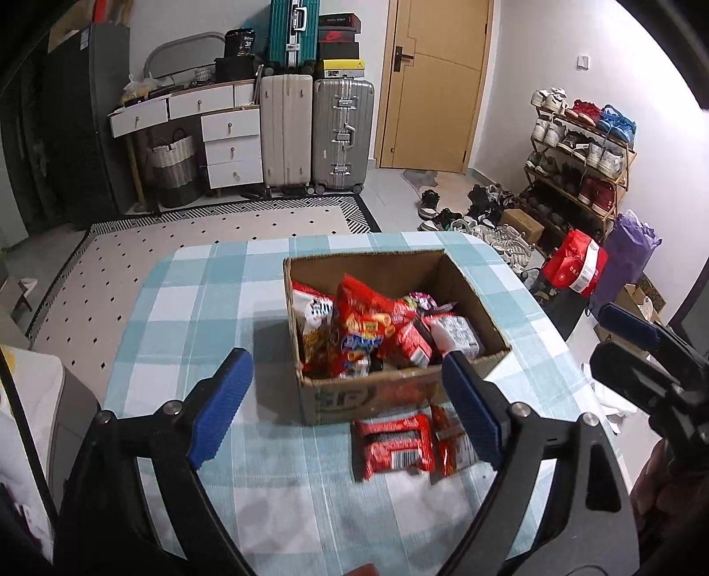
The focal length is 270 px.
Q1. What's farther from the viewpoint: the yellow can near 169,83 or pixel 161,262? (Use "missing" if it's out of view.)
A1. missing

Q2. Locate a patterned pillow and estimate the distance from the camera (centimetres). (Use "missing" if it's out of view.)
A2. missing

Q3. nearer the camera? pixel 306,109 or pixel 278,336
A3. Pixel 278,336.

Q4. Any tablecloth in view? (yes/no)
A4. Yes.

